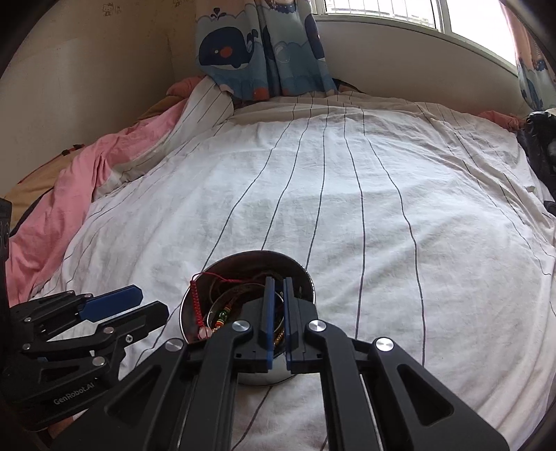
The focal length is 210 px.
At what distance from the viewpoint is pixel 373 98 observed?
26.18 inches

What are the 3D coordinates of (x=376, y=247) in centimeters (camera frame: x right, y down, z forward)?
(9.8, 1.5, 19.7)

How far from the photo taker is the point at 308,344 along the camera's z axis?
0.243 feet

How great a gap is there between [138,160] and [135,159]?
1.2cm

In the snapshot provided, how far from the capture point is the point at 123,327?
9.0cm

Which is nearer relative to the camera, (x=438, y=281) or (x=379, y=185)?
(x=438, y=281)

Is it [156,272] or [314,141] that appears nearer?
[156,272]

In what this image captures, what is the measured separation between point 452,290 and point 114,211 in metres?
0.514

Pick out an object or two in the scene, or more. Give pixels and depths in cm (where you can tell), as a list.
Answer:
- red cord bracelet (195, 298)
- round metal tin (250, 255): 17.3 cm
- thin silver bangle (236, 288)
- whale-print curtain (264, 45)

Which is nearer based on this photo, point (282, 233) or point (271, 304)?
point (271, 304)

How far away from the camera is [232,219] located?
0.263 m

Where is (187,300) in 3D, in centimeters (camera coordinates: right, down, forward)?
(-6.9, 5.1, 14.6)

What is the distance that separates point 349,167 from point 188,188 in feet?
0.945

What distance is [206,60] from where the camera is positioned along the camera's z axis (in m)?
0.623

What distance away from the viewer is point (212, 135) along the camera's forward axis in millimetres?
591

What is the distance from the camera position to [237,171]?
0.376 m

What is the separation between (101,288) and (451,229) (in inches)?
16.68

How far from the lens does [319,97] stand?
2.248ft
